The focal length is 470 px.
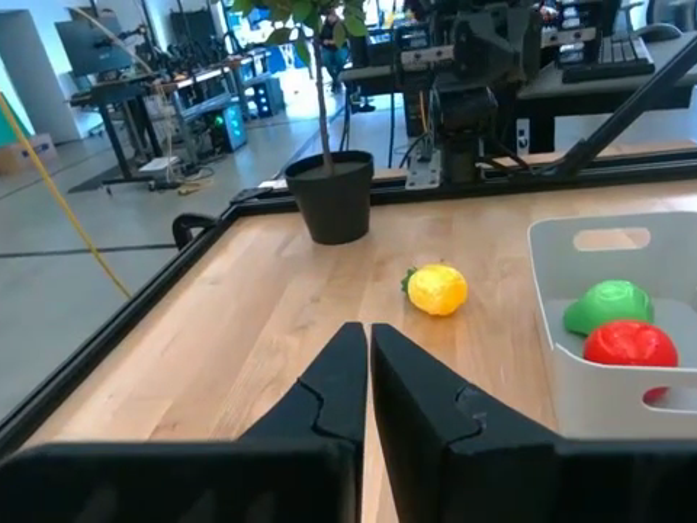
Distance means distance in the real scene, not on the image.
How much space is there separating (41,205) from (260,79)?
9.083 ft

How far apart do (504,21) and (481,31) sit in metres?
0.04

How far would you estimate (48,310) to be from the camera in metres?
2.47

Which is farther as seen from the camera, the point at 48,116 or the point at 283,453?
the point at 48,116

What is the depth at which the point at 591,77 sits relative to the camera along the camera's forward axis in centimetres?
94.3

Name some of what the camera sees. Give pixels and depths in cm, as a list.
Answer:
- tupperware [645, 381]: 24.9 cm

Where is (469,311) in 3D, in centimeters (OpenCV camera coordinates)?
(11.4, 4.8, 45.0)

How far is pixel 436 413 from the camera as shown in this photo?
0.07 metres

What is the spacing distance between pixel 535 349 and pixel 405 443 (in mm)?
344

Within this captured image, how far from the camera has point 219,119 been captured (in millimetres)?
4832

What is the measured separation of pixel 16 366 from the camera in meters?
2.02

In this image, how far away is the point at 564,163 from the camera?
660mm

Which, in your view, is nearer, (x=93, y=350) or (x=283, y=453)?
(x=283, y=453)

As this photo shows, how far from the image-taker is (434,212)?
669 mm

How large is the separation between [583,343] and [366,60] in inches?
38.54

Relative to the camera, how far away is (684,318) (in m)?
0.39

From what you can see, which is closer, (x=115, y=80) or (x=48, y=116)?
(x=115, y=80)

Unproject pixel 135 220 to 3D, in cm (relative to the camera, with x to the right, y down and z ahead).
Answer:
(-164.6, -32.0, 355.3)
